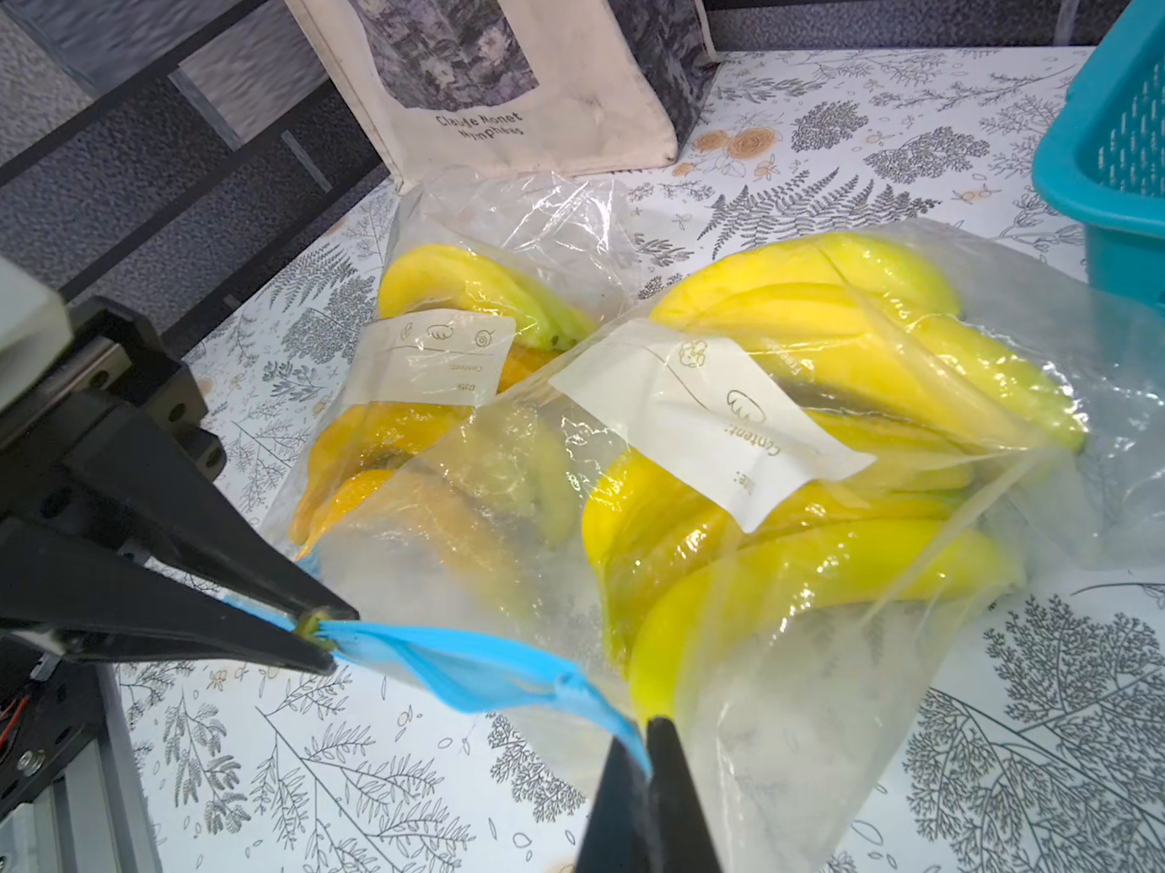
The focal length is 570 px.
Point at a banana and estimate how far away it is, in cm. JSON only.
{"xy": [873, 265], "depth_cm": 23.0}
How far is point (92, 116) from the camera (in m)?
0.542
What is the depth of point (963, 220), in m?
0.340
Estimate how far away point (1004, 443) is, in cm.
18.9
